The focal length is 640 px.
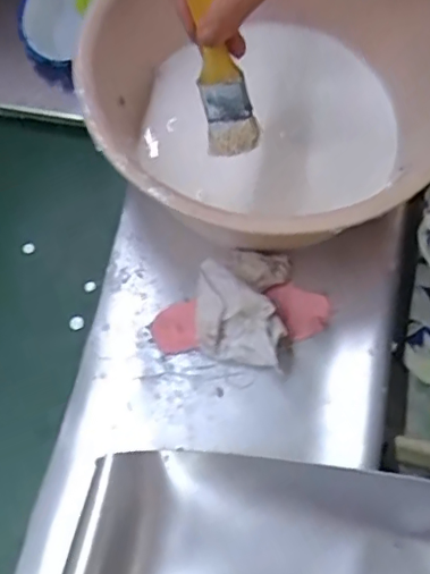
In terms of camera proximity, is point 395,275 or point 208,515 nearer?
point 208,515

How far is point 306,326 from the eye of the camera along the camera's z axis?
1.809 ft

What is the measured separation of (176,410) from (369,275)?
20.4 centimetres

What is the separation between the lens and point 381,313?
0.553 metres

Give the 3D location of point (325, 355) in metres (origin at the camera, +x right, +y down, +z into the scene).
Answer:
(0.092, 0.058, 0.543)

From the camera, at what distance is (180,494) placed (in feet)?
1.640

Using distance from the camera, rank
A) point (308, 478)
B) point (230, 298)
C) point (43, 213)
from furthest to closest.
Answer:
point (43, 213) → point (230, 298) → point (308, 478)

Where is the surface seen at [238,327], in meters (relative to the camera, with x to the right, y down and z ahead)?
(0.019, 0.033, 0.526)

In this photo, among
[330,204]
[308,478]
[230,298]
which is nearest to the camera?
[308,478]

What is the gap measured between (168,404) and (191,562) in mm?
121

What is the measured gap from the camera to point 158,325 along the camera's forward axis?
1.830ft

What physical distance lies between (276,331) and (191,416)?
0.329 ft

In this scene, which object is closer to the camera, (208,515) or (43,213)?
(208,515)

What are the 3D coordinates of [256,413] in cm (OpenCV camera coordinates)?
(3.4, 10.3, 52.5)

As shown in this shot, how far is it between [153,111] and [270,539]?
1.248 ft

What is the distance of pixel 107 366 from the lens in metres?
0.548

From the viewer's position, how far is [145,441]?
1.709 ft

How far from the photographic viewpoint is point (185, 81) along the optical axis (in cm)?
61.6

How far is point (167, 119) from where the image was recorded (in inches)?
23.52

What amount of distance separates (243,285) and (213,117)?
13.5cm

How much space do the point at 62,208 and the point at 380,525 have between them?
0.415 metres

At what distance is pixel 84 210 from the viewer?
25.33 inches

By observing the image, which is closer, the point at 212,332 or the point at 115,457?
the point at 115,457
